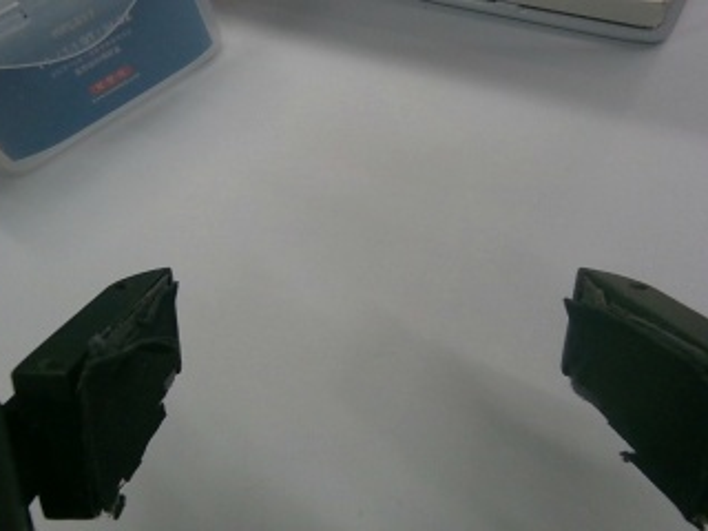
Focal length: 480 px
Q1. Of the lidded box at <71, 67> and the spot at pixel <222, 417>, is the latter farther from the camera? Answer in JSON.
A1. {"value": false}

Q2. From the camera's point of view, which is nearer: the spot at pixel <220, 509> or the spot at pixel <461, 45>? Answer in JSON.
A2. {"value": "spot at pixel <220, 509>"}

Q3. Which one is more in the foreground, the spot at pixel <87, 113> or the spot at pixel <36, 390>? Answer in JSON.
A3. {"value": "spot at pixel <36, 390>"}

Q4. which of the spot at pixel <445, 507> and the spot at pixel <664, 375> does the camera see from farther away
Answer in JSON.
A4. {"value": "spot at pixel <445, 507>"}

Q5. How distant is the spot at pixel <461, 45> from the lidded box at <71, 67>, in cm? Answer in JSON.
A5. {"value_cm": 15.6}

